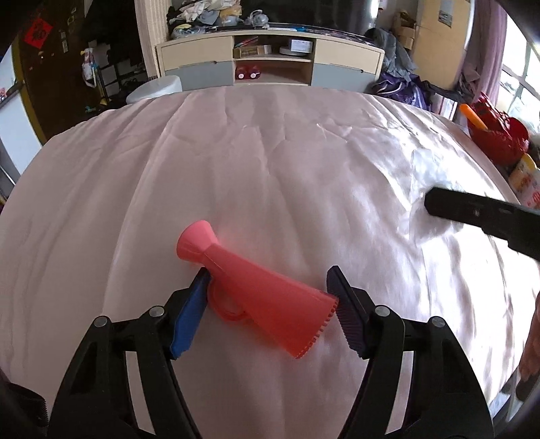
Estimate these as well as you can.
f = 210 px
- nearer of pixel x=259, y=65 and pixel x=223, y=284: Pixel x=223, y=284.
- range to pixel x=249, y=39: 945 millimeters.
- closer to camera (pixel x=307, y=254 vs pixel x=181, y=314): Pixel x=181, y=314.
- measured depth of pixel x=359, y=328: 66 millimeters.
